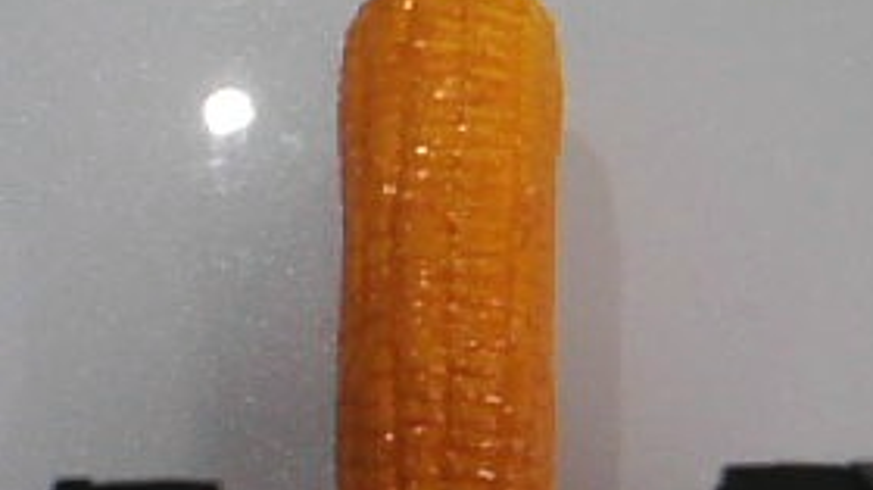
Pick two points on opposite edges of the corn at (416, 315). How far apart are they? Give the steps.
Actual span ≈ 3.8 cm
Edge pixels: (342, 315), (554, 317)
Span in pixels = √((554 − 342)² + (317 − 315)²) = 212 px
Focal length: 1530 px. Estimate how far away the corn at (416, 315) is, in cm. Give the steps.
Depth = focal length × actual span ÷ span in pixels = 1530 × 3.8 ÷ 212 = 27.4 cm
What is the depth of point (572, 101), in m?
0.34
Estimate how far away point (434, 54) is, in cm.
28.9
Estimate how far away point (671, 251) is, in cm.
31.7
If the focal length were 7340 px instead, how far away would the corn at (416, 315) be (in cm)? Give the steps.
Depth = focal length × actual span ÷ span in pixels = 7340 × 3.8 ÷ 212 = 131.6 cm
